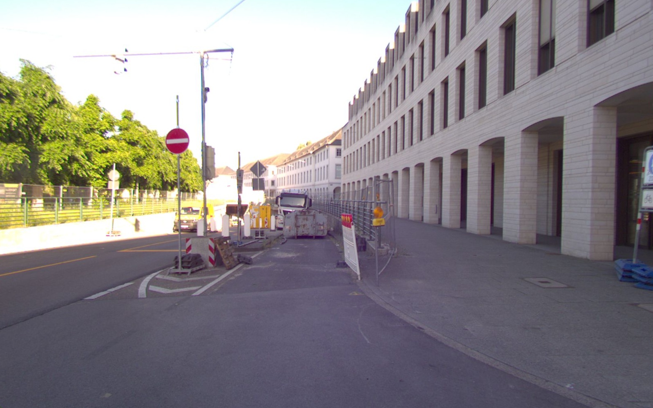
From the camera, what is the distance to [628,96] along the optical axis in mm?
9417

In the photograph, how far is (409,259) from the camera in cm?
1063

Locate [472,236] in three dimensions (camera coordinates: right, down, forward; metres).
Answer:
(6.12, 1.33, 17.45)

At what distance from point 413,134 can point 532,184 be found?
1675 cm

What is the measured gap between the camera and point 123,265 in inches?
447

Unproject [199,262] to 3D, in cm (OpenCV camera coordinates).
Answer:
(-306, 137, 967)

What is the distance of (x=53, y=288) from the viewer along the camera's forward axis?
25.4ft

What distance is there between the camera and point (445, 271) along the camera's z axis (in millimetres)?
9026

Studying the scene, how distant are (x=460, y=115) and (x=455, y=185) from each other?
3.37 meters

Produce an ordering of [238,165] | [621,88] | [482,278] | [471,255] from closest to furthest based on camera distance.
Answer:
[482,278] < [621,88] < [471,255] < [238,165]

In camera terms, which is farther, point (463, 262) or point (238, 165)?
point (238, 165)

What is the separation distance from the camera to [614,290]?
7157 mm

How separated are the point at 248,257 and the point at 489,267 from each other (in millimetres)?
7358

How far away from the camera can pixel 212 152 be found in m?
10.7

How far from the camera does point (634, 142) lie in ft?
43.0

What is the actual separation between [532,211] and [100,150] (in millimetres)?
33817

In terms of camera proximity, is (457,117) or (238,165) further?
(457,117)

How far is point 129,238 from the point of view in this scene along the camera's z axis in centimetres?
2415

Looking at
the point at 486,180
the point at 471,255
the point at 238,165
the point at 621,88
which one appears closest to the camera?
the point at 621,88

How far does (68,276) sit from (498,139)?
48.3ft

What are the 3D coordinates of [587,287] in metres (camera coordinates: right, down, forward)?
(4.58, 1.42, 7.38)

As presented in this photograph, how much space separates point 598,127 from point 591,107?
514 mm
